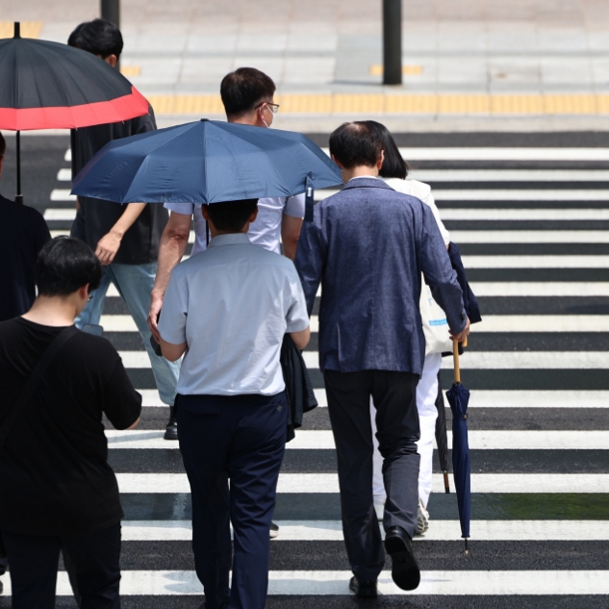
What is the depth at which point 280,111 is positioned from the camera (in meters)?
28.1

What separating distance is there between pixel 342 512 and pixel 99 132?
11.3 feet

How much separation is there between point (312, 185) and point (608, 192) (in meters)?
14.2

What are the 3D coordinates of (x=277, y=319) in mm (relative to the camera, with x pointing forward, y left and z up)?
(10578, 88, -50)

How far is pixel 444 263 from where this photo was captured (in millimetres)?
11461

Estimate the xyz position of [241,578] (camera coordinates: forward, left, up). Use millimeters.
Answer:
(10607, 208, -898)

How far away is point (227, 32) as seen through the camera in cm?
3348

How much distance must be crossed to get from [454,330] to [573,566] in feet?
4.43

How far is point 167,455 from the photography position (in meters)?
15.2

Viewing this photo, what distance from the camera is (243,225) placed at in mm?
10610

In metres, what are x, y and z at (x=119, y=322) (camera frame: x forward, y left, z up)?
(19.31, 1.10, -0.11)

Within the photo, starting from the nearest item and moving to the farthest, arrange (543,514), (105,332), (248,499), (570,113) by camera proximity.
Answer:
(248,499) < (543,514) < (105,332) < (570,113)

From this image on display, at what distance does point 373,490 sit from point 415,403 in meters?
0.87

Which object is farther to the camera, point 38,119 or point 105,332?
point 105,332

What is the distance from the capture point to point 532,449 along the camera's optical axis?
50.1 feet

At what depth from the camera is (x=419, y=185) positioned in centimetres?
1218

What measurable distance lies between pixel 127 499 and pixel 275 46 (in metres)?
18.7

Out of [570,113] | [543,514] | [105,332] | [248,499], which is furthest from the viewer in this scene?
[570,113]

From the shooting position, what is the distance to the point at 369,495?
11.7m

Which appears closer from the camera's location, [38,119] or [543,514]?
[38,119]

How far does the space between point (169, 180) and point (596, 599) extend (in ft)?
8.79

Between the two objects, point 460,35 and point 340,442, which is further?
point 460,35

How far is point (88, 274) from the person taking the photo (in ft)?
31.3
